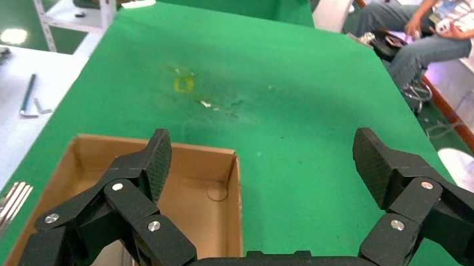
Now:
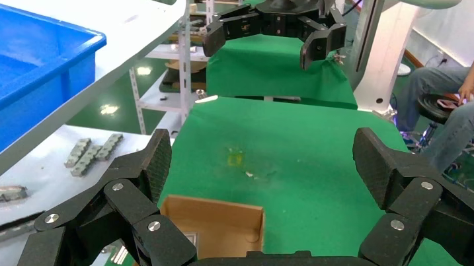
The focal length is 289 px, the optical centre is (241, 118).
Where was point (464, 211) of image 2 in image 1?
on the gripper
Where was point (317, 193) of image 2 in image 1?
[298, 128]
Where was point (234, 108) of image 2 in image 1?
[179, 18]
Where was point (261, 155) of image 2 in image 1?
[221, 79]
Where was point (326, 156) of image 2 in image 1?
[303, 83]
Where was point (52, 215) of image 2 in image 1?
on the gripper
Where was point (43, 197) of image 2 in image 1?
out of view
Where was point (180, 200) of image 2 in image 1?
[100, 142]
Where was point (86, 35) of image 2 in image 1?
out of view
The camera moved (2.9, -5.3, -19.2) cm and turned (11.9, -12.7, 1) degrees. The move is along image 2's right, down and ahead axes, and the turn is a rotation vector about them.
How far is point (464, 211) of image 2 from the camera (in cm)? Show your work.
Same point in image 1: it moves with the camera, so can't triangulate
Depth ≈ 9.6 cm
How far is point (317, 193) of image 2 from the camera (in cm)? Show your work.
Same point in image 1: (298, 128)
Lens distortion: small
With the camera's turn undone = (298, 128) rotated by (-11.9, 12.7, -1) degrees = (373, 191)
Shift in x = 373 − 317 = 56 px
Pixels from centre = 373 − 241 = 132 px
Depth = (focal length × move right − pixels from centre × move ahead) ÷ shift = (289 × 2.9 − 132 × (-19.2)) ÷ 56 = (838.1 − (-2534.4)) ÷ 56 = 3372.5 ÷ 56 = 60.2 cm
